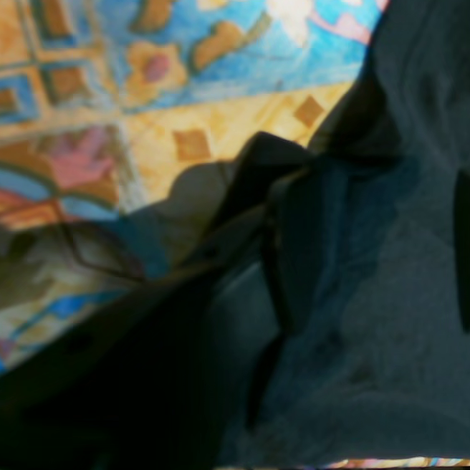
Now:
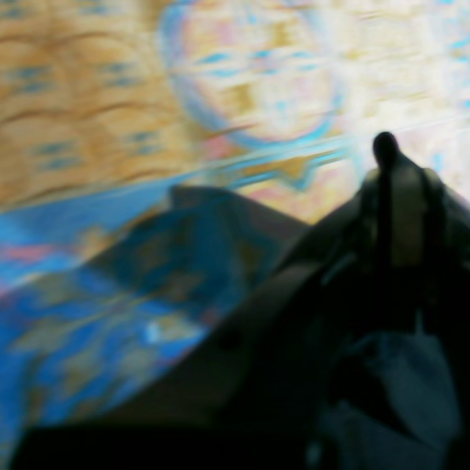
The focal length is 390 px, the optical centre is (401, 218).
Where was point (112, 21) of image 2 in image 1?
out of view
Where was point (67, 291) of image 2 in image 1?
out of view
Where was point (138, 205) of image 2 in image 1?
out of view
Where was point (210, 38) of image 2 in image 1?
out of view
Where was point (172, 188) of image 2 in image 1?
out of view
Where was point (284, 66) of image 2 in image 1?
out of view
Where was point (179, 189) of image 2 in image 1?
out of view
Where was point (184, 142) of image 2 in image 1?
out of view
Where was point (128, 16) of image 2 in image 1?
out of view
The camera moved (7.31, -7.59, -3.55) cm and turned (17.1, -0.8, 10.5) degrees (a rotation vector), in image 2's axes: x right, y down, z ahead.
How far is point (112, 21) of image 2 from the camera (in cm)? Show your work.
Same point in image 1: out of view, so can't triangulate
Depth ≈ 15.7 cm
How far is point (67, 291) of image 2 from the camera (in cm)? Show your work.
Same point in image 1: out of view, so can't triangulate
Depth ≈ 14.2 cm
